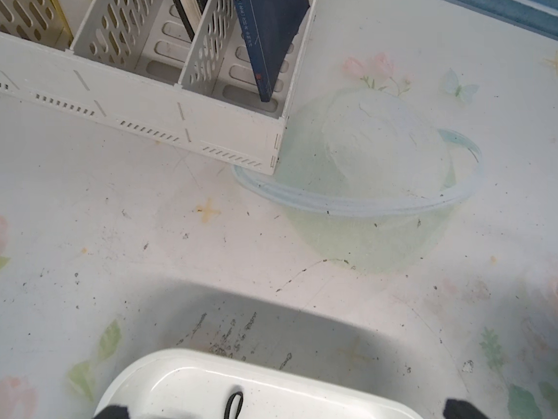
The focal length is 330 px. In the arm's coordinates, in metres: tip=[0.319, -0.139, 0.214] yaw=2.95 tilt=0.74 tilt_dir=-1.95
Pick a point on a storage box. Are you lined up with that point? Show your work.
Storage box: pixel (160, 85)
Spot straight below the gripper: (247, 345)
Error right in the image ~ -0.072 m
Error up in the image ~ 0.175 m
Image right, in the arm's axes = (cos(yaw), sin(yaw)) = (cos(2.95), sin(2.95)) = (-0.982, 0.190)
Image up, in the arm's axes = (-sin(yaw), cos(yaw)) = (-0.190, -0.982)
Move = error right * image right + error up * image up = -0.072 * (-0.982, 0.190) + 0.175 * (-0.190, -0.982) = (0.037, -0.186) m
Goal = tip + move = (0.319, -0.139) + (0.037, -0.186) = (0.356, -0.325) m
Length of the move = sqrt(0.037**2 + (-0.186)**2) = 0.190 m
Lined up (within 0.02 m)? 0.190 >= 0.02, so no
